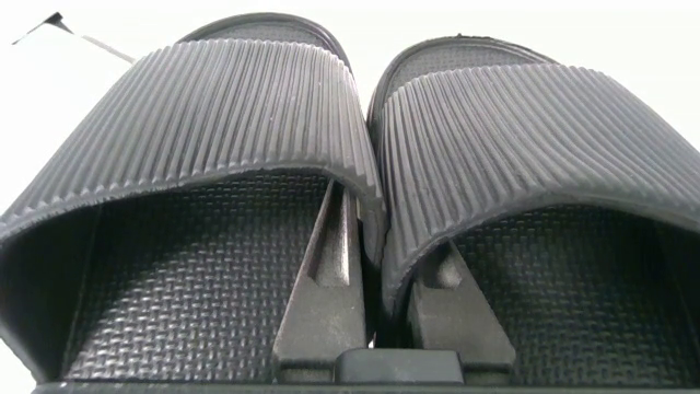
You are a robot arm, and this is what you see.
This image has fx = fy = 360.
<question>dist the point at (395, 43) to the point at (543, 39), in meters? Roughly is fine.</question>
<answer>0.14 meters</answer>
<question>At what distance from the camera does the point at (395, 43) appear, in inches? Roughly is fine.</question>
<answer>14 inches</answer>
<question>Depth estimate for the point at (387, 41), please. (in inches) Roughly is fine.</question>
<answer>14 inches</answer>
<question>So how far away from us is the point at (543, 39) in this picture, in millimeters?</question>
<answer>333 millimeters</answer>
